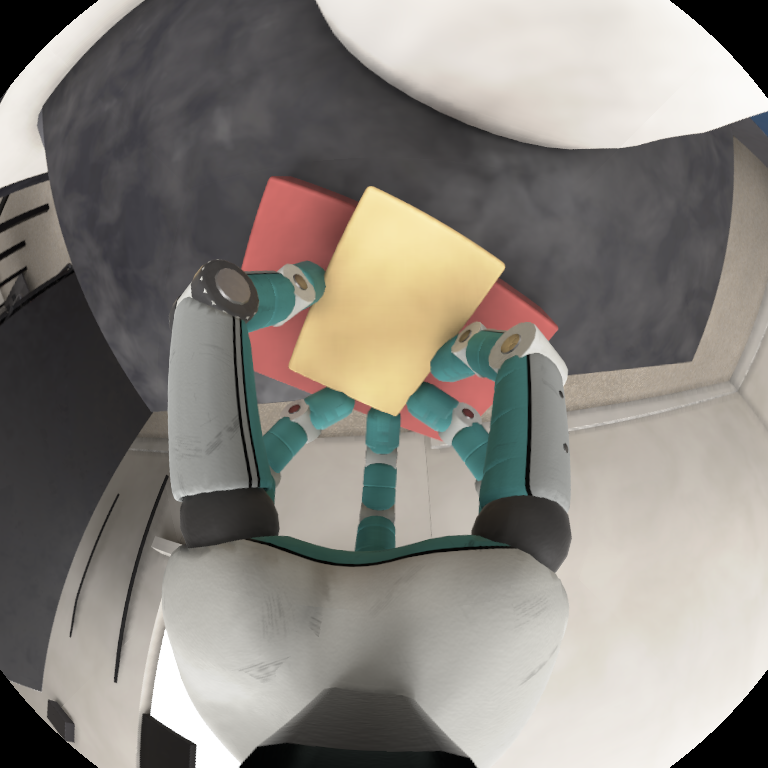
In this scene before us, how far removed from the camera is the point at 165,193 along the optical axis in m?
0.12

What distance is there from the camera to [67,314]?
1.228 feet

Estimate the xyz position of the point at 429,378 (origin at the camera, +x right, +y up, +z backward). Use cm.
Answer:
(2.8, 0.3, -17.8)

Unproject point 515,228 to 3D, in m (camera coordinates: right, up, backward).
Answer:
(0.078, 0.092, -0.142)

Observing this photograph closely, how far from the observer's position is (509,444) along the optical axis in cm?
5.1

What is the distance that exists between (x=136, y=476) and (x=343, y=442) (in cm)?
112.8

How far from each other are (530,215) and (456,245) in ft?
0.29

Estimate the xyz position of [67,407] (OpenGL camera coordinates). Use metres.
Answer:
(-0.741, -0.055, -0.378)

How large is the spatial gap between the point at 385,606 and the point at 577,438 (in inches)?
44.98

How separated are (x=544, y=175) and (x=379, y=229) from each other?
0.12 metres

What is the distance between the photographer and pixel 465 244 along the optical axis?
3.70 inches

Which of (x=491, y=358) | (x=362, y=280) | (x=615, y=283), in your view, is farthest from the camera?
(x=615, y=283)

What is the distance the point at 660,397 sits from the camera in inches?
35.86

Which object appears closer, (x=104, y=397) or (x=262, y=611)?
(x=262, y=611)

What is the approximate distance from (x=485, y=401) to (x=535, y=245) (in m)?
0.11

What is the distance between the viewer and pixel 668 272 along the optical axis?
0.453 ft

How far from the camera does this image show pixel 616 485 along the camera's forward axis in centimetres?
70.8

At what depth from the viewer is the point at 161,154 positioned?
0.342 feet

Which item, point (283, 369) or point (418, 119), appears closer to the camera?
point (418, 119)

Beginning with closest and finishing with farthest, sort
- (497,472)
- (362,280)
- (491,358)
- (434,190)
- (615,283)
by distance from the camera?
(497,472)
(491,358)
(362,280)
(434,190)
(615,283)

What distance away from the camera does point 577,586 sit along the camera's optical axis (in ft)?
1.70

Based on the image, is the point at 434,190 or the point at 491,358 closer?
the point at 491,358

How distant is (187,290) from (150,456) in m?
1.65
